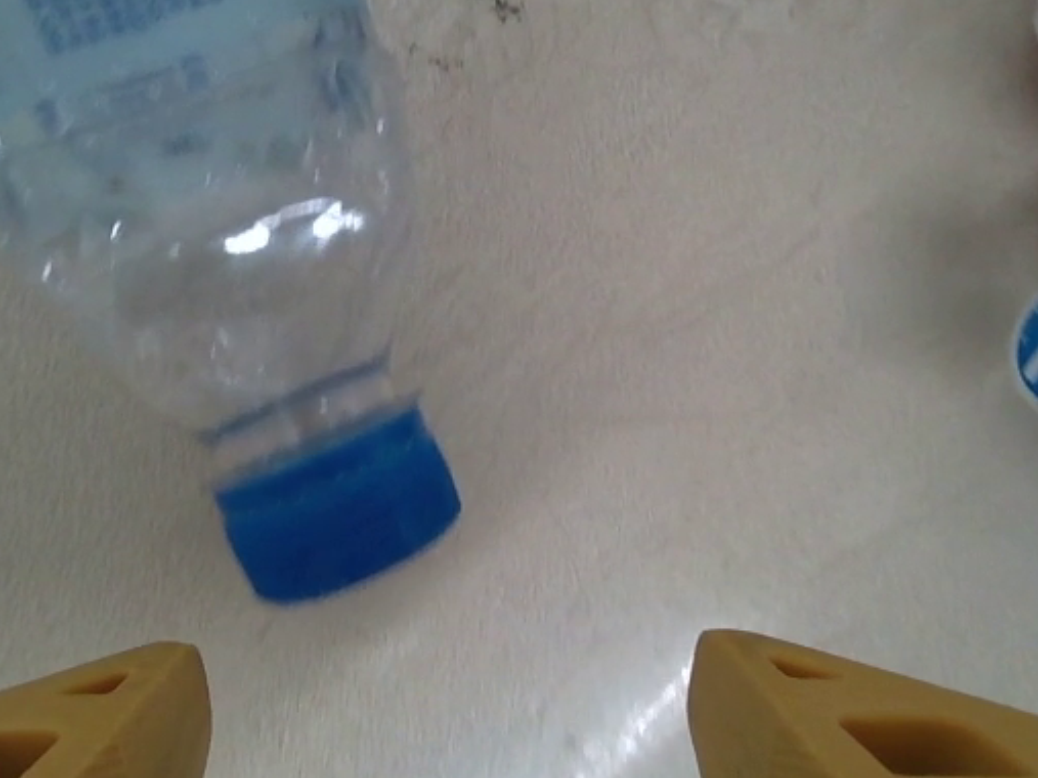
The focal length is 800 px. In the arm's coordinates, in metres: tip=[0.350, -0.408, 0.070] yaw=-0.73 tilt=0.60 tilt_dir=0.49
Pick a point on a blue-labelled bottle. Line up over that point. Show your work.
Blue-labelled bottle: pixel (150, 76)
Where the gripper would land: (381, 601)
Error right in the picture ~ -0.035 m
Error up in the picture ~ 0.066 m
Picture right, in the arm's axes = (cos(yaw), sin(yaw)) = (cos(-0.73), sin(-0.73)) = (0.745, -0.667)
Picture up, in the arm's axes = (-sin(yaw), cos(yaw)) = (0.667, 0.745)
Move = error right * picture right + error up * picture up = -0.035 * (0.745, -0.667) + 0.066 * (0.667, 0.745) = (0.018, 0.073) m
New position = tip + move = (0.350, -0.408) + (0.018, 0.073) = (0.368, -0.335) m
Distance to move = sqrt(0.018**2 + 0.073**2) = 0.075 m
Lined up already (within 0.02 m)? 0.075 >= 0.02, so no
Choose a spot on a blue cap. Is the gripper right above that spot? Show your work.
Blue cap: pixel (359, 502)
Where the gripper would land: (381, 601)
Error right in the picture ~ -0.010 m
Error up in the picture ~ 0.020 m
Picture right, in the arm's axes = (cos(yaw), sin(yaw)) = (cos(-0.73), sin(-0.73)) = (0.745, -0.667)
Picture up, in the arm's axes = (-sin(yaw), cos(yaw)) = (0.667, 0.745)
Move = error right * picture right + error up * picture up = -0.010 * (0.745, -0.667) + 0.020 * (0.667, 0.745) = (0.006, 0.022) m
New position = tip + move = (0.350, -0.408) + (0.006, 0.022) = (0.356, -0.386) m
Distance to move = sqrt(0.006**2 + 0.022**2) = 0.023 m
Lined up (within 0.02 m)? 0.023 >= 0.02, so no
